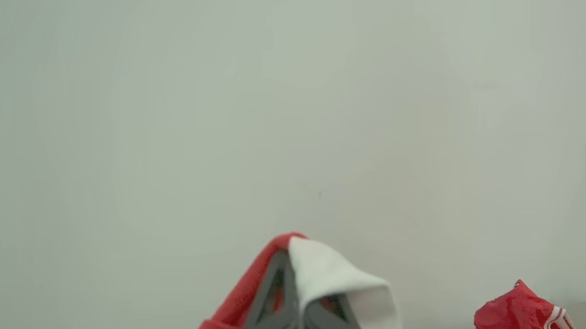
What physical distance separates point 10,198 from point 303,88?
446 millimetres

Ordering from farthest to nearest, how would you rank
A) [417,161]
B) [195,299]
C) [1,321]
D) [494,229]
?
[494,229] > [417,161] > [195,299] > [1,321]

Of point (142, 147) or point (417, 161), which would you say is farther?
point (417, 161)

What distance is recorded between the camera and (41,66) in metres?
0.490

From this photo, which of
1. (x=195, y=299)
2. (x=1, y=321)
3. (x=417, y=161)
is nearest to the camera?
(x=1, y=321)

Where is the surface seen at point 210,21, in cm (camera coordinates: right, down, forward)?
(-11.7, -19.8, 59.0)

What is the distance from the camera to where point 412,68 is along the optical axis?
784 mm

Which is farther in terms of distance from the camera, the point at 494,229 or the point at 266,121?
the point at 494,229

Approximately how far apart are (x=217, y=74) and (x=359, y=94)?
0.261m

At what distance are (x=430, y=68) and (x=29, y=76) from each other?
67.0 cm

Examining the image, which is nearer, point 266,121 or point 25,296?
point 25,296

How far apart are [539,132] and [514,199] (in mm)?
178

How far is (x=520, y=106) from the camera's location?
0.958m

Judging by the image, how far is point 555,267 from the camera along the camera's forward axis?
1132 mm

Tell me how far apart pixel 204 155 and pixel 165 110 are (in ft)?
0.269

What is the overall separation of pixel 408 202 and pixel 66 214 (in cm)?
61.3

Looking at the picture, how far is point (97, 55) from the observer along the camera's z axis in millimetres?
520

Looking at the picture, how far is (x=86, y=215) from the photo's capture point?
518 mm

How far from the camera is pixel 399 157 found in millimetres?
789

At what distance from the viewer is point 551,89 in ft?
3.300

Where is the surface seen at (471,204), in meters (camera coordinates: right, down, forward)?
(0.410, 0.093, 0.908)

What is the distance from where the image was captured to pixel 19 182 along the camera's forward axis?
1.571ft

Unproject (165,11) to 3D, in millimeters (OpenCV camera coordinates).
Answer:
(-170, -201, 559)
